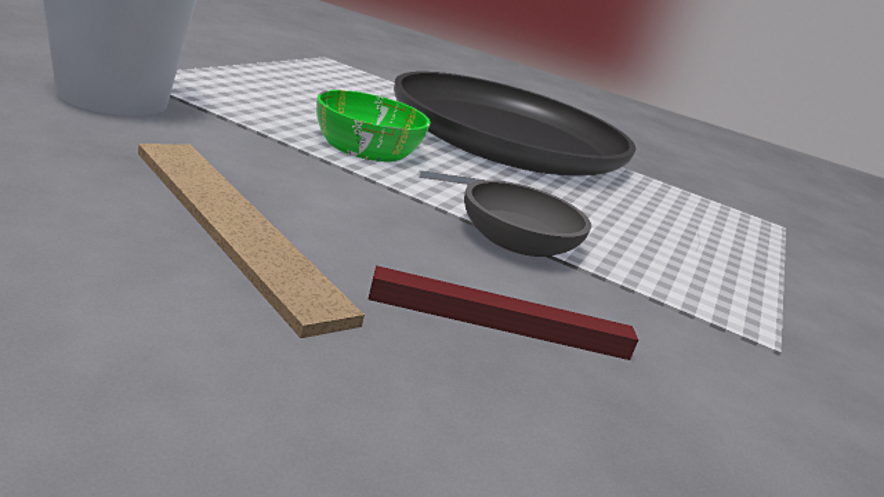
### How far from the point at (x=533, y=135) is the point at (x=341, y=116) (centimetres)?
approximately 18.7 centimetres

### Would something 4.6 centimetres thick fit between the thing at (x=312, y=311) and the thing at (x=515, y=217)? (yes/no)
yes

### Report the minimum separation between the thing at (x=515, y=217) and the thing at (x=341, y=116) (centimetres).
approximately 5.6 centimetres

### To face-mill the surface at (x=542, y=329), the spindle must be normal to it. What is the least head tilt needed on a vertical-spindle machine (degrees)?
approximately 90 degrees

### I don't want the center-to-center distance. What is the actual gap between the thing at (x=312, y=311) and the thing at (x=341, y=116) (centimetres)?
approximately 7.7 centimetres

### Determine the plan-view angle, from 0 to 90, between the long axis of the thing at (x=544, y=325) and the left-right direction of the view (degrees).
approximately 1 degree

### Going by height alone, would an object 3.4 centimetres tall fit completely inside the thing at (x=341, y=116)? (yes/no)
no

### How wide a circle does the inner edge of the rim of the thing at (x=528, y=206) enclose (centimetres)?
approximately 5.7 centimetres

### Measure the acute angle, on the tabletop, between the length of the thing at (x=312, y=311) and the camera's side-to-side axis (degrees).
approximately 51 degrees

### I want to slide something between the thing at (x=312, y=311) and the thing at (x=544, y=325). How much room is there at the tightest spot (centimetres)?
approximately 1.3 centimetres

